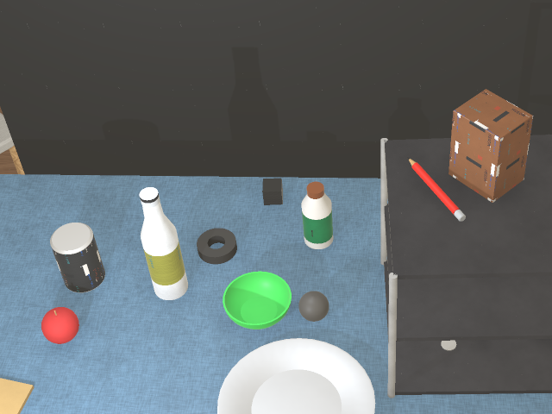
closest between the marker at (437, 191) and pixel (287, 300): The marker at (437, 191).
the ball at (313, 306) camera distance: 1.57 m.
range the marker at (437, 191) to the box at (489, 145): 0.11 m.
